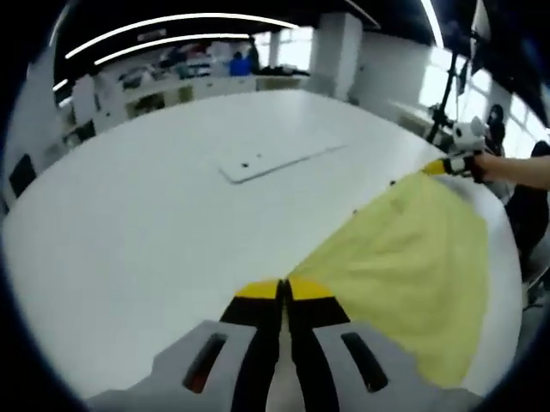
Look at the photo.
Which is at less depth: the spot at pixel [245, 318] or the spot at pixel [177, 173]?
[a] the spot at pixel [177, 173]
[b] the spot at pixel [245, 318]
b
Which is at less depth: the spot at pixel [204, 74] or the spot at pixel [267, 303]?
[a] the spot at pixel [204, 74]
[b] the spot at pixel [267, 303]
b
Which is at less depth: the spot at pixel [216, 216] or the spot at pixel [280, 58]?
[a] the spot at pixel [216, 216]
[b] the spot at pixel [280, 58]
a
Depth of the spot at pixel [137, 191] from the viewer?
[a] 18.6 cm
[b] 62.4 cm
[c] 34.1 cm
a
